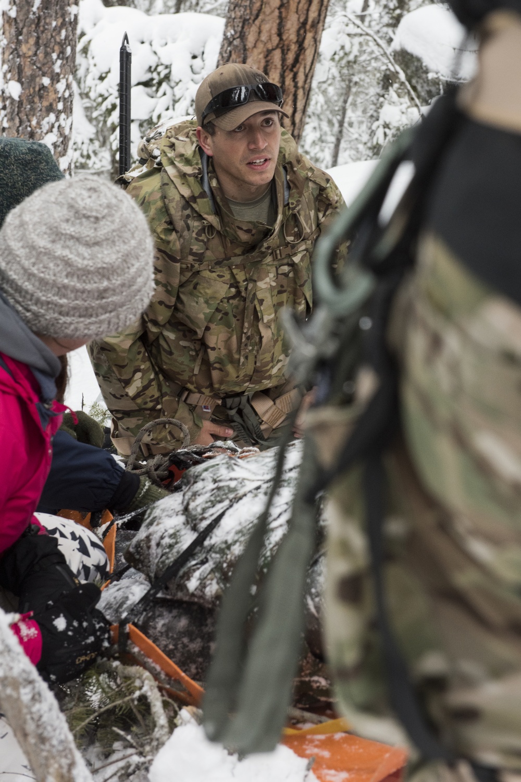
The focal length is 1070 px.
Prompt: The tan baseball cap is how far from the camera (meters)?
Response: 2.86

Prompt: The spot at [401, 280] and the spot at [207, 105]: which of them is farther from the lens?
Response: spot at [207, 105]

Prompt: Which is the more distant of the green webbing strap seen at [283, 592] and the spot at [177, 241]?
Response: spot at [177, 241]

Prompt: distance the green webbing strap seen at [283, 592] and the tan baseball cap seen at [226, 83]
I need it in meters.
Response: 1.88

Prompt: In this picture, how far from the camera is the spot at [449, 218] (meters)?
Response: 1.20

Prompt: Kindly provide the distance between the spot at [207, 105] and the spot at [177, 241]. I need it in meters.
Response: 0.37

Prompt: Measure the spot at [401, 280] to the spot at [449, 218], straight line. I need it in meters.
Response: 0.10

